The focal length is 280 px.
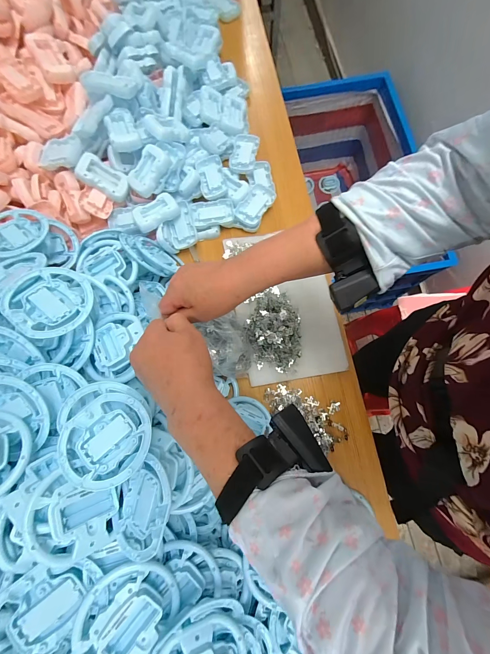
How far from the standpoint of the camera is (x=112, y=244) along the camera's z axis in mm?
506

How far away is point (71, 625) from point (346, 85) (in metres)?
1.618

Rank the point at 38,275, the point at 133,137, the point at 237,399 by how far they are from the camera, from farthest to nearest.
the point at 133,137 > the point at 237,399 > the point at 38,275

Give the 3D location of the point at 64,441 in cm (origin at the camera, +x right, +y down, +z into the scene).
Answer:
(-21.2, 13.7, 32.4)

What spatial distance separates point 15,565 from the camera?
28.3cm

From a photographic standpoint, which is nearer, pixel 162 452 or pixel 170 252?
pixel 162 452

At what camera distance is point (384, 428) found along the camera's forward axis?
1.160 meters

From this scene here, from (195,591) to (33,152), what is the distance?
0.757 m

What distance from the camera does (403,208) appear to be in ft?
0.812

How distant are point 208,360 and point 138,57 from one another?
663 mm

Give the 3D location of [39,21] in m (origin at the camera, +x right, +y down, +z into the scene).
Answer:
(-0.389, -0.578, 0.583)

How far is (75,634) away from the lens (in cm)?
27.1

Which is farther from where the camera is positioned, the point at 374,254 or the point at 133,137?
the point at 133,137

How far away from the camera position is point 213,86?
2.145 feet

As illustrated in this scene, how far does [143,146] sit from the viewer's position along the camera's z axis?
1.774 feet

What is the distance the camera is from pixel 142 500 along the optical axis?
0.307 m

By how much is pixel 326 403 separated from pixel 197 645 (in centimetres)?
35.7

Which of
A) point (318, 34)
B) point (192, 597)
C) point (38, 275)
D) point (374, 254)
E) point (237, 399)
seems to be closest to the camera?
point (374, 254)

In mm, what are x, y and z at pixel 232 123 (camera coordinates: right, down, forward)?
(-26, -437, 632)

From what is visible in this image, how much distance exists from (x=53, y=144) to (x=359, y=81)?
1160 mm

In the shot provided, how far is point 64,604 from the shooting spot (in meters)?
0.283

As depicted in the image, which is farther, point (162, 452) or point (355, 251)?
point (162, 452)

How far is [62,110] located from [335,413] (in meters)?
0.788
